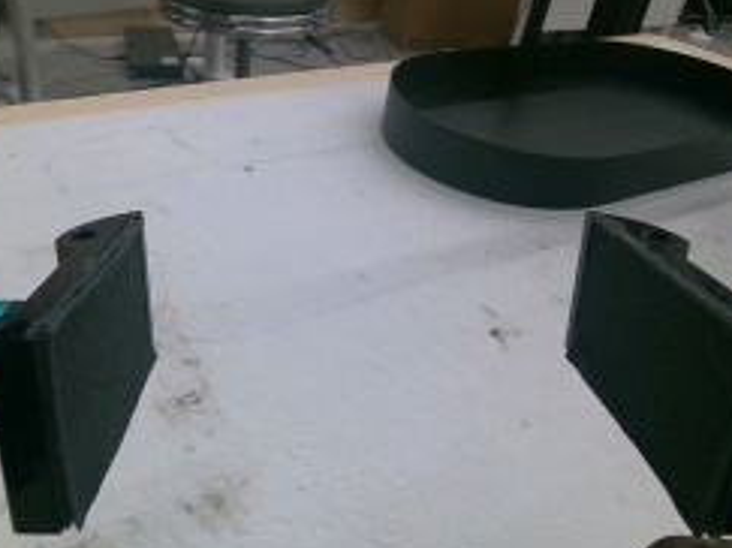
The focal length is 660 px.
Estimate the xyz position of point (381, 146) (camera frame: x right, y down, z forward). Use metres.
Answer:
(0.008, -0.075, 0.382)

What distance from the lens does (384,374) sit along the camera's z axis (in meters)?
0.23

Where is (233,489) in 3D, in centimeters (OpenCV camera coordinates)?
(-3.8, 6.1, 18.4)

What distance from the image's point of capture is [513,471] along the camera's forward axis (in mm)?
206

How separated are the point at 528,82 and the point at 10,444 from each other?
0.48 meters

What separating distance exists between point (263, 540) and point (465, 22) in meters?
2.79

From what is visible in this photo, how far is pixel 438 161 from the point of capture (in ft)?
1.14

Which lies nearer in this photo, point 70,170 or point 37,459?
point 37,459

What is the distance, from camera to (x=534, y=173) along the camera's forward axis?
0.33 m

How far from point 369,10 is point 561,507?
295.6cm

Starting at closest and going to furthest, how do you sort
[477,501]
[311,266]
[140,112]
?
[477,501], [311,266], [140,112]

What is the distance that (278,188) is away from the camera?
0.33 meters

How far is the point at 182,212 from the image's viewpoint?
0.29 m

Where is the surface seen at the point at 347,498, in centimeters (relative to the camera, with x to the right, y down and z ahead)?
(-0.6, 6.4, 18.8)

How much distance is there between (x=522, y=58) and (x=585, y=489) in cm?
35.5

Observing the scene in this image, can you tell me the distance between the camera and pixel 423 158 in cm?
35.4

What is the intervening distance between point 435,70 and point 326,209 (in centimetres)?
17.4

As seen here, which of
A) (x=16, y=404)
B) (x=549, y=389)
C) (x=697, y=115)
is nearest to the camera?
(x=16, y=404)

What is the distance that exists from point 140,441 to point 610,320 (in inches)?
5.64

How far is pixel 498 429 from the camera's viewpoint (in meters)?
0.22

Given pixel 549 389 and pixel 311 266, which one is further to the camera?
pixel 311 266

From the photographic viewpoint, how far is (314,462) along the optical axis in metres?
0.20

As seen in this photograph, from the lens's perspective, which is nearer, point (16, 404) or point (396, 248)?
point (16, 404)
